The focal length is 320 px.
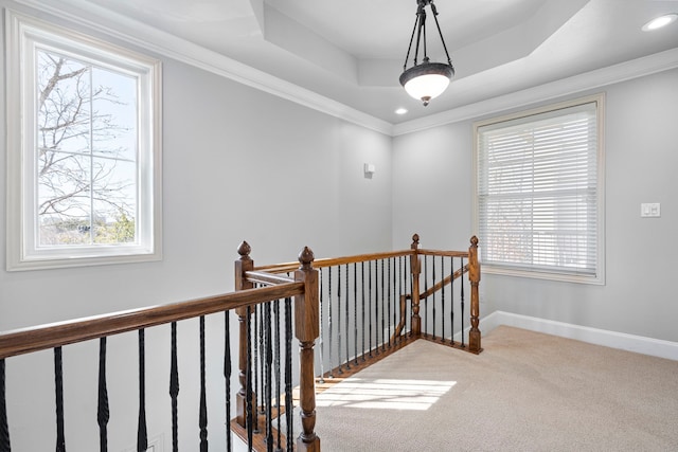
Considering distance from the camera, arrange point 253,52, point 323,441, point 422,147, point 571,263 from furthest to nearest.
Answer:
1. point 422,147
2. point 571,263
3. point 253,52
4. point 323,441

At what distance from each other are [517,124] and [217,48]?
3.15 m

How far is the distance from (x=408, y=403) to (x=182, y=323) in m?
1.81

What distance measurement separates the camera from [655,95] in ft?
9.23

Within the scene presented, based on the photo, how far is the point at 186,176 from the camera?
2.63 m

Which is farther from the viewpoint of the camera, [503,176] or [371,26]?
[503,176]

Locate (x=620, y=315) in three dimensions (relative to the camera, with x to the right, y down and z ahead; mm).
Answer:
(2603, 833, 2986)

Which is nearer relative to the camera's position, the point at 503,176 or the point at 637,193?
the point at 637,193

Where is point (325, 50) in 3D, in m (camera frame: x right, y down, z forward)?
(-0.13, -1.67, 3.06)

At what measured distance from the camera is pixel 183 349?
2588 mm

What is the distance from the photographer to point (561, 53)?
274 cm

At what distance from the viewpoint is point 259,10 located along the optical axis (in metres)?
2.38

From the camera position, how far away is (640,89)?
288 centimetres

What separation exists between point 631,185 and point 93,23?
14.6 ft

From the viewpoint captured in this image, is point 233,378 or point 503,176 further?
point 503,176

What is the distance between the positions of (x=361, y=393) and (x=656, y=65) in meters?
3.67

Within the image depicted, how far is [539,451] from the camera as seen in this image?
1670mm

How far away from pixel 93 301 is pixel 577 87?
454 centimetres

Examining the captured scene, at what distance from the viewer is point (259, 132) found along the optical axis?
3131 mm

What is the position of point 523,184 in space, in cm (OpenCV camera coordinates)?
(204, -46, 356)

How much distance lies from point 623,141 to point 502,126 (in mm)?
1106

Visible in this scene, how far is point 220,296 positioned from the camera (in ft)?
3.92

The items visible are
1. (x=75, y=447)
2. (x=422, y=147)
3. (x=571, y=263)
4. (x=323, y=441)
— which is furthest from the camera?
(x=422, y=147)
